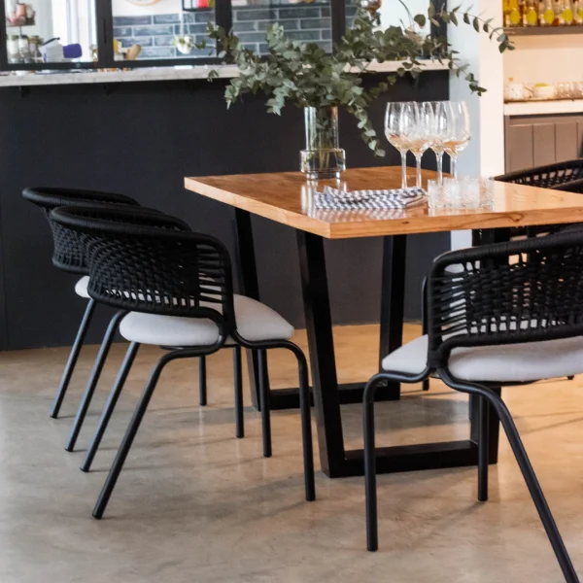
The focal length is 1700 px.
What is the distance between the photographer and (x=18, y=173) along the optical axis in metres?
7.51

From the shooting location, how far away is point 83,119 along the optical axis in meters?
7.55

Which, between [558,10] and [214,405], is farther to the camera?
[558,10]

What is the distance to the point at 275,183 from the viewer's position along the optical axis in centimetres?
557

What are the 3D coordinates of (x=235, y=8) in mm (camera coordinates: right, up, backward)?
(-262, 1328, -7971)

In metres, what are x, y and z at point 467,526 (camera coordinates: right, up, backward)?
(0.44, -0.58, -4.21)

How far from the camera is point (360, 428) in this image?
5.57 metres

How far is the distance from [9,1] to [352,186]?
2.90 metres

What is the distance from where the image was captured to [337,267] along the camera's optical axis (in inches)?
316

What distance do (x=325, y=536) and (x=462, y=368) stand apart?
27.6 inches

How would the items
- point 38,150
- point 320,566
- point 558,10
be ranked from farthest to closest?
point 558,10 → point 38,150 → point 320,566

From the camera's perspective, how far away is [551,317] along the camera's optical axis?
355 cm

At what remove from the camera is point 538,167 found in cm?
579

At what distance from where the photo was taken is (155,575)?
3839 millimetres

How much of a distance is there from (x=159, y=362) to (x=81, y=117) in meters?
3.52

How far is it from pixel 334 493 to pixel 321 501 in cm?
10

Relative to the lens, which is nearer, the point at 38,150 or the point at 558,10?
the point at 38,150

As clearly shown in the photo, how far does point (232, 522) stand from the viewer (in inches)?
170

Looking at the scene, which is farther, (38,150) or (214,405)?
(38,150)

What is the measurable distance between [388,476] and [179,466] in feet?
2.14

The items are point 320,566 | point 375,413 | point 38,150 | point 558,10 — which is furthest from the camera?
point 558,10

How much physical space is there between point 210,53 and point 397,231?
3.61 meters

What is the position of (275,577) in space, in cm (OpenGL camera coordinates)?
(-4, -64, -380)
